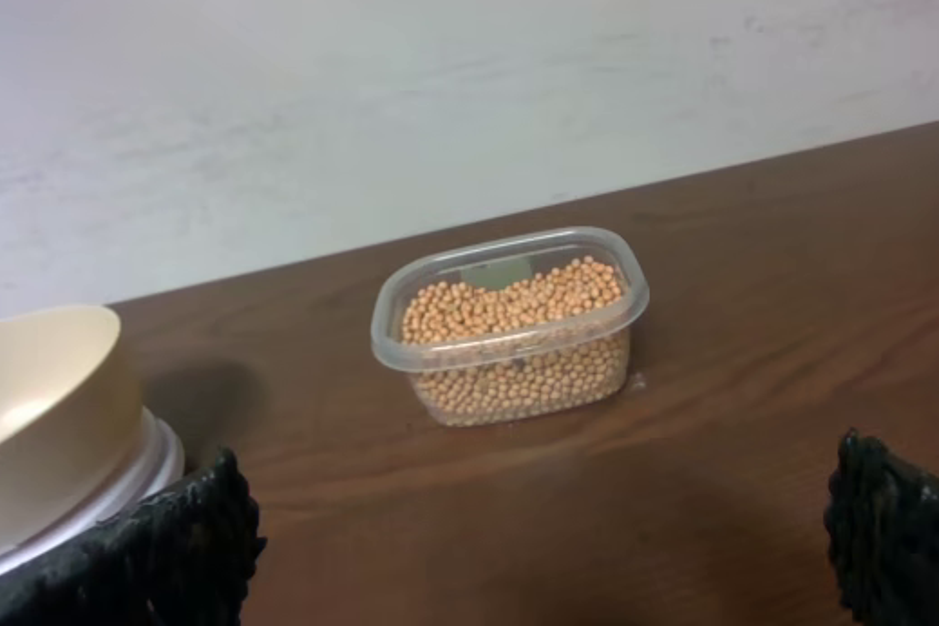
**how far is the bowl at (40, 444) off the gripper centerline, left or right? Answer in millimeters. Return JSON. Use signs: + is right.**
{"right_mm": -222}

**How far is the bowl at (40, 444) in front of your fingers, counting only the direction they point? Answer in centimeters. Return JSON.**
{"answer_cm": 13.9}

